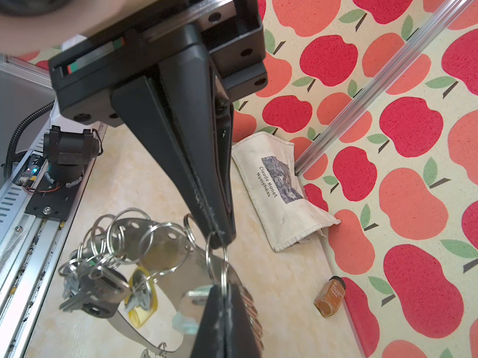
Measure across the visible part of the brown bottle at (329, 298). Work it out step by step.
Real size ~ 10.6 cm
Edge pixels: (320, 313), (342, 279)
Size in pixels = sqrt((342 - 320)**2 + (313 - 279)**2) = 40 px
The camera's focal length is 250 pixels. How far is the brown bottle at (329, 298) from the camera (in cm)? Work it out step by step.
Depth = focal length * real size / size in pixels = 250 * 10.6 / 40 = 66.2 cm
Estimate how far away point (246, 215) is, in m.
0.739
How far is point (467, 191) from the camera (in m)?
0.565
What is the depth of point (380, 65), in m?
0.796
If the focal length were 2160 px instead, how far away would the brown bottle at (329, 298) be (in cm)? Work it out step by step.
Depth = focal length * real size / size in pixels = 2160 * 10.6 / 40 = 572.4 cm
